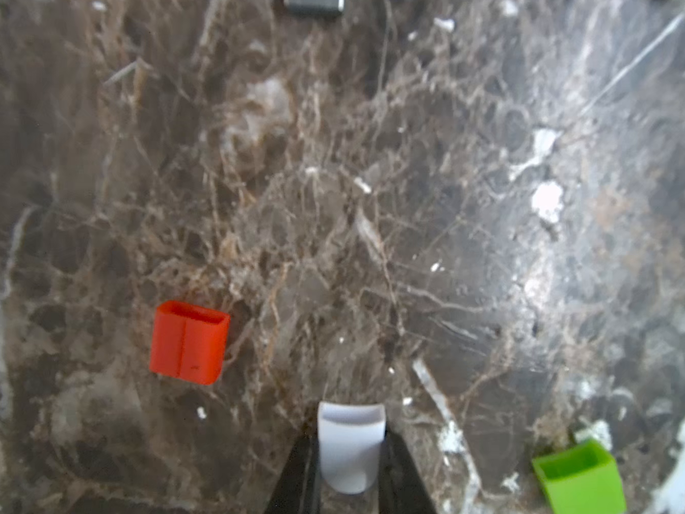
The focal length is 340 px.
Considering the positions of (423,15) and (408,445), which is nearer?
(423,15)

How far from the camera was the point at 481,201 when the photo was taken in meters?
0.08

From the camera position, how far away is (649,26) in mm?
73

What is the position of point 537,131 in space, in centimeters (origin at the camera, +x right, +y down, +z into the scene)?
(4.5, -2.7, 7.8)

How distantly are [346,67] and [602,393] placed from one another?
102 mm

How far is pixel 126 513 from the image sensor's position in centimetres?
10.6

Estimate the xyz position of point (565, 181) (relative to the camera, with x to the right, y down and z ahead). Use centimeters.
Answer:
(5.3, -1.7, 8.0)

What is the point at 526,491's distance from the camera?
97mm

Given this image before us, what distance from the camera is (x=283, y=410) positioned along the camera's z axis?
0.10 meters

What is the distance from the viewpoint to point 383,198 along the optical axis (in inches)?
3.27

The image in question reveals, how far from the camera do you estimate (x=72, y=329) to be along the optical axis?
9.4 cm

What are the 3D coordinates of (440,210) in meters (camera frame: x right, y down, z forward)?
(0.024, -0.011, 0.083)

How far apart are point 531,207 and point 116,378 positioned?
11.8cm

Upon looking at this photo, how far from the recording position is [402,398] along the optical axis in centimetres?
9.3

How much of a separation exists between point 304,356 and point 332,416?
0.02 meters

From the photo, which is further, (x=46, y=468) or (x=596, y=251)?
(x=46, y=468)

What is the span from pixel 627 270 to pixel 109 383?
0.459 feet

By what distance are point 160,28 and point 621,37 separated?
0.334ft

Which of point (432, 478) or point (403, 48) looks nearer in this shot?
point (403, 48)

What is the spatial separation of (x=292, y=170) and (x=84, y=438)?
0.10m

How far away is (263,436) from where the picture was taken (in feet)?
0.32
